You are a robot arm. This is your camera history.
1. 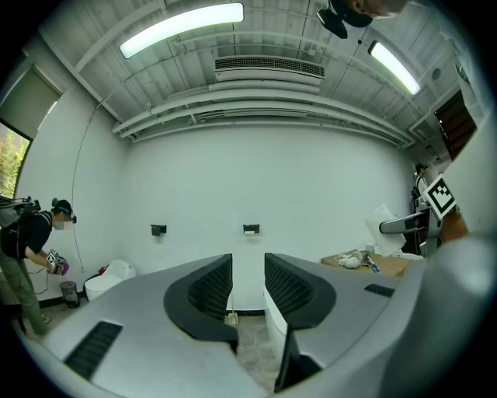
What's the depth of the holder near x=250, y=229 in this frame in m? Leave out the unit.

1.28

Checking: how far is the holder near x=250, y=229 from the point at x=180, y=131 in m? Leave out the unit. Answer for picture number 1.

1.88

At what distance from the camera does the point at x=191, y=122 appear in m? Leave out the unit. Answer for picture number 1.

1.53

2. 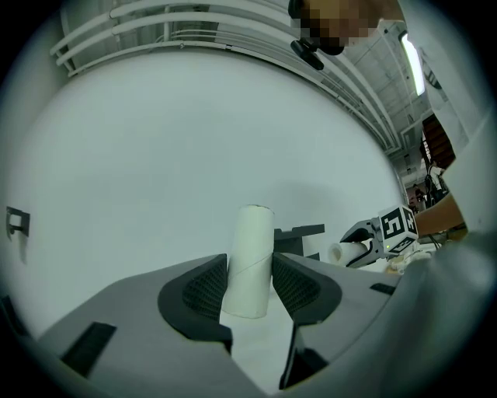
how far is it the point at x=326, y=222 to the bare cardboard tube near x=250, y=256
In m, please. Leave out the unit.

0.41

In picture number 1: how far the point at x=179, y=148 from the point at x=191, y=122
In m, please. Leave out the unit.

0.45

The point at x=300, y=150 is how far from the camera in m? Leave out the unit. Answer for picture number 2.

0.45

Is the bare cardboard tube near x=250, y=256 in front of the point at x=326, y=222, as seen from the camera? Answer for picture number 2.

Yes

